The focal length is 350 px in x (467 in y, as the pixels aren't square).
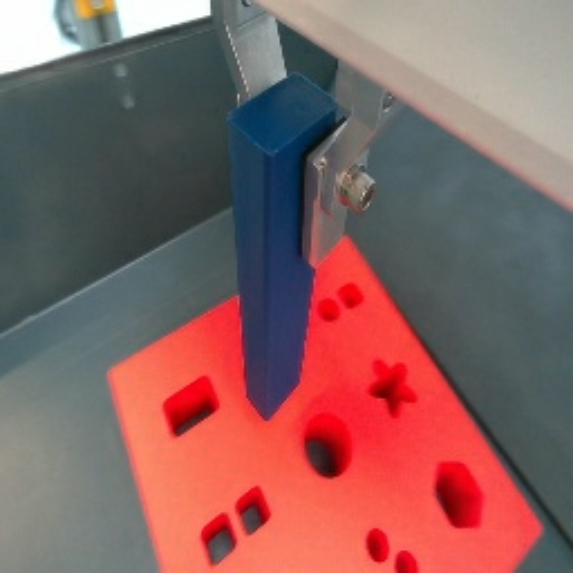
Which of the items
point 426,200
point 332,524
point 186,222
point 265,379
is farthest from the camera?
point 186,222

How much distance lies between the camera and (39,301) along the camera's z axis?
1.060ft

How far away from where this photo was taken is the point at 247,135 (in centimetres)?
11.4

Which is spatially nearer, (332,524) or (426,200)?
(332,524)

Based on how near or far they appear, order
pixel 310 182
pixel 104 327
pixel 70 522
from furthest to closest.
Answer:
1. pixel 104 327
2. pixel 70 522
3. pixel 310 182

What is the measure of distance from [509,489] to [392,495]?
0.289 ft

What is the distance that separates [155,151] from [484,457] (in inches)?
13.54

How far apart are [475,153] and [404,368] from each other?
17.4 cm

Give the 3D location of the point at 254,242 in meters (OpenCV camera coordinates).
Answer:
(-0.010, -0.013, 0.139)

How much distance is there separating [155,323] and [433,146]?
0.31 m

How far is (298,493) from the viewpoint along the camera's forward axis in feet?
0.77

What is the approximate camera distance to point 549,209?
29.8 cm

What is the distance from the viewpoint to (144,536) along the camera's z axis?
25.8 centimetres

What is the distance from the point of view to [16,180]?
0.28 metres

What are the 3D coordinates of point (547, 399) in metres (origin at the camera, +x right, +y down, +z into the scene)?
(0.226, 0.072, 0.293)

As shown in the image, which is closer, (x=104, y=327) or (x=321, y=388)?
(x=321, y=388)

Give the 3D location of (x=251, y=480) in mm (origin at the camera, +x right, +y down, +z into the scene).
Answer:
(-19, 99, 236)

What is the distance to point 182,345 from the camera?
0.905ft

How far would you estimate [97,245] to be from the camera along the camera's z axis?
336 millimetres

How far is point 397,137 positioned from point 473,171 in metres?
0.08

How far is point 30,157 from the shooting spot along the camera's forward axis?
27.7 cm

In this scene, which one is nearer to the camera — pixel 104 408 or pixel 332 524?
pixel 332 524

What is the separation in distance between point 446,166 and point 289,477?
10.55 inches
